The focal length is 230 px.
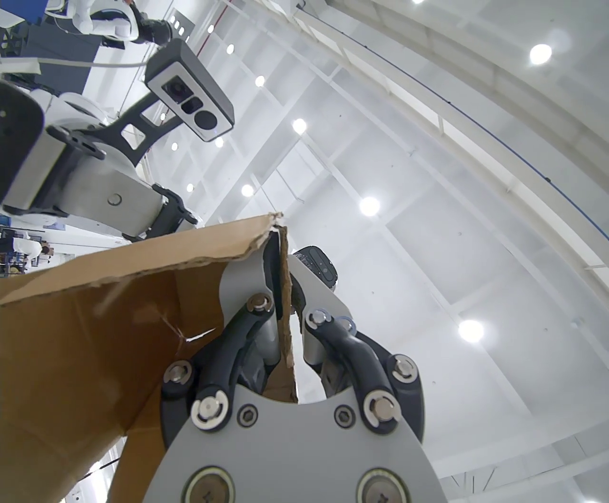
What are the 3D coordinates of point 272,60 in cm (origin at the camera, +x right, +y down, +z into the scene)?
(-67.5, -559.1, 623.0)

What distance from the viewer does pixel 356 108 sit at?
538.9 centimetres

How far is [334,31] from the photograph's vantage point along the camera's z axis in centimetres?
449.9

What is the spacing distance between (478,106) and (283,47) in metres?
5.290

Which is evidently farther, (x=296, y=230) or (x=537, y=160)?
(x=296, y=230)

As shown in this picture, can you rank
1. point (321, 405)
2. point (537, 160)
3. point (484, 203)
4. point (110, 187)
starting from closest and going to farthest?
1. point (321, 405)
2. point (110, 187)
3. point (537, 160)
4. point (484, 203)

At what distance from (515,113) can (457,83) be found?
43.22 inches

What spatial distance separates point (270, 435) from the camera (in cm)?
5.4

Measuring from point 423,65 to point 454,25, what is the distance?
2.454 feet

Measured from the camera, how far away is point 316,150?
229.96 inches

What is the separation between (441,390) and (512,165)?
4024mm

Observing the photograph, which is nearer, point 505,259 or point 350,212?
point 505,259

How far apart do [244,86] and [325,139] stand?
10.524ft

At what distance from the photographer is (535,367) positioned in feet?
11.344

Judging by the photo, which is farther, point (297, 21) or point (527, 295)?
point (297, 21)

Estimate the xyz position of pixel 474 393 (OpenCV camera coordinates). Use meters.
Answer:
(3.196, 2.447, 3.865)

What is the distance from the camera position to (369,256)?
4.995 m

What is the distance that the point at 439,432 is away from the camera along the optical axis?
159.27 inches

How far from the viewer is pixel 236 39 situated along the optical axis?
6.705 metres

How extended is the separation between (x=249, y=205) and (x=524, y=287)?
251.79 inches

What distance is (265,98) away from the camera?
6350 mm

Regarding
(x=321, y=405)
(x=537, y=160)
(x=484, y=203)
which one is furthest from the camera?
(x=484, y=203)

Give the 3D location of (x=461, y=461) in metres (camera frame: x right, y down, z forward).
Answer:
(3.056, 3.791, 3.845)
